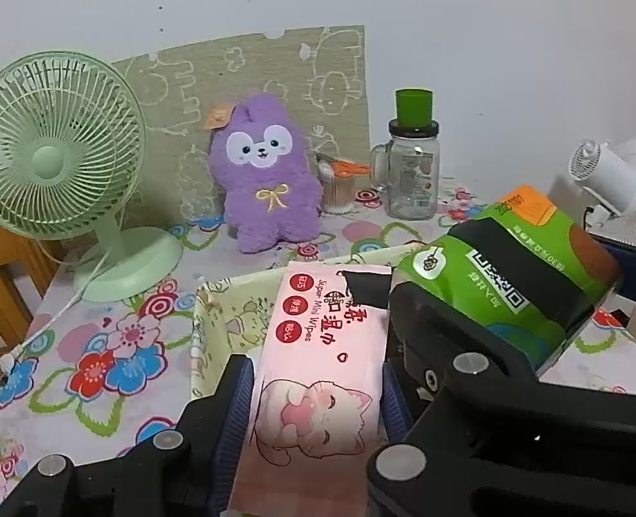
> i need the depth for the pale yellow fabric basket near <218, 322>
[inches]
12.7
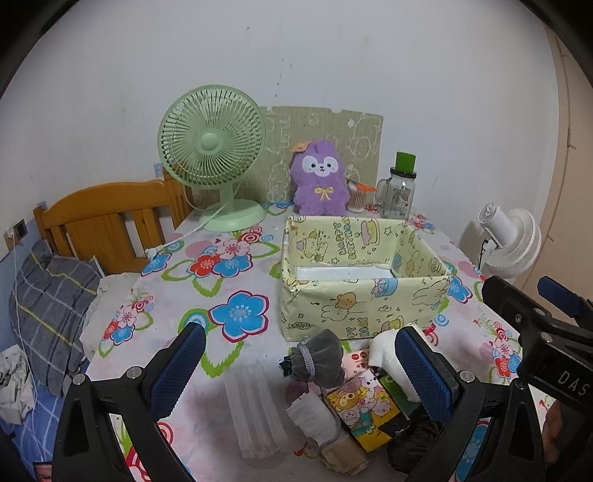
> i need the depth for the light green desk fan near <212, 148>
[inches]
14.2
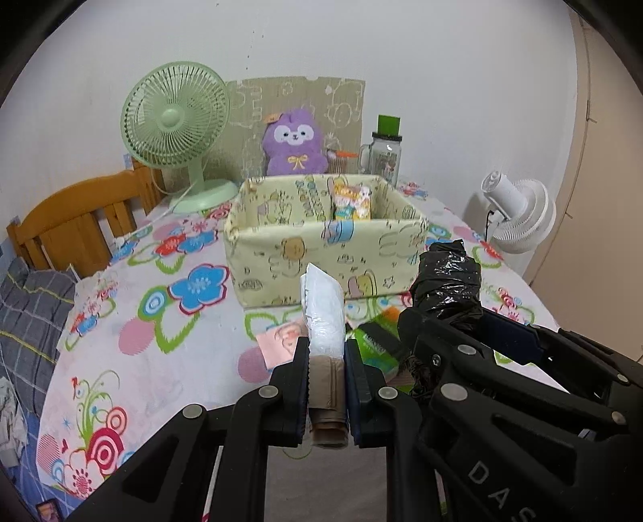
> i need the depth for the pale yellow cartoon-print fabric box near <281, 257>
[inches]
8.6
